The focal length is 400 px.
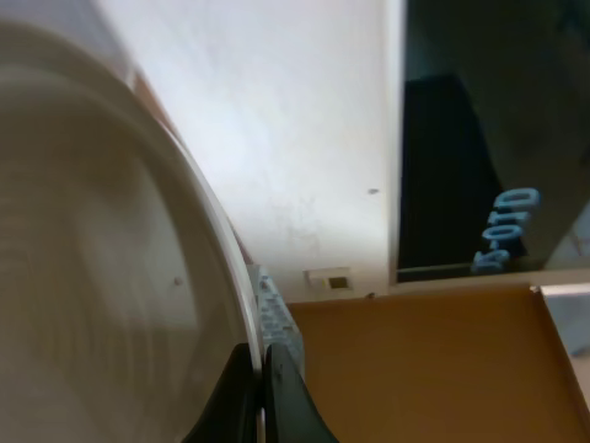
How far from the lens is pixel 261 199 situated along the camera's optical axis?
856 mm

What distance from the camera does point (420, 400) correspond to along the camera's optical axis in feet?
3.61

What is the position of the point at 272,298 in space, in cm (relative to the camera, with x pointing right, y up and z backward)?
(-5.6, -18.3, -95.1)

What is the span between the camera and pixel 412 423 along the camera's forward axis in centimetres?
106.9

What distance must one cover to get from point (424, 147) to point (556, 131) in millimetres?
217

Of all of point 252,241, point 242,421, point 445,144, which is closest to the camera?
point 242,421

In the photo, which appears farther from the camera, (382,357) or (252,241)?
(382,357)

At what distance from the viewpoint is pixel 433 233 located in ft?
3.29

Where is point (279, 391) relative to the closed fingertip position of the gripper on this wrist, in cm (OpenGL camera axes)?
(0.6, 0.5, 2.6)

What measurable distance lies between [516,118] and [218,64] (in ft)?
1.66

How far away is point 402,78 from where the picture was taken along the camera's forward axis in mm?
633

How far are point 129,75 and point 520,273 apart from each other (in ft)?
3.75

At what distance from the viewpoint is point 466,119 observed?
2.311 feet

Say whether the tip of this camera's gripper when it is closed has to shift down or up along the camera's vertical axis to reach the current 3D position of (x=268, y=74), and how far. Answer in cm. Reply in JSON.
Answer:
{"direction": "up", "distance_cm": 25.3}

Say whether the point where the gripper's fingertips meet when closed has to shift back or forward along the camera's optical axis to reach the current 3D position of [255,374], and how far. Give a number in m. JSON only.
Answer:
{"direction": "back", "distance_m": 0.019}

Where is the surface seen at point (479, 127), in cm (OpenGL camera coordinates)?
(31.9, 16.3, -71.8)

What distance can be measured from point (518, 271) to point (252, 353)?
1.26 metres

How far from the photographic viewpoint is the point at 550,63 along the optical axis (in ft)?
2.02

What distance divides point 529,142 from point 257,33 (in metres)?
0.52

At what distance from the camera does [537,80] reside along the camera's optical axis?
2.098 ft

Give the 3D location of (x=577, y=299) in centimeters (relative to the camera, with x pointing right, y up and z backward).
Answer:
(80.3, -22.3, -119.5)

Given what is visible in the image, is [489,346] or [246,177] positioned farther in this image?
[489,346]

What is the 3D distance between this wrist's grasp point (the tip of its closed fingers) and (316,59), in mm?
553

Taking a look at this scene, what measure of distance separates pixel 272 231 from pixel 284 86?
0.42 metres

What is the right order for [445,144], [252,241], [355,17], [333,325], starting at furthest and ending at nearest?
[333,325] → [252,241] → [445,144] → [355,17]

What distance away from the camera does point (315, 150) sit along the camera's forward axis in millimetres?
734

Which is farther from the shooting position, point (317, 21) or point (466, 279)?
point (466, 279)
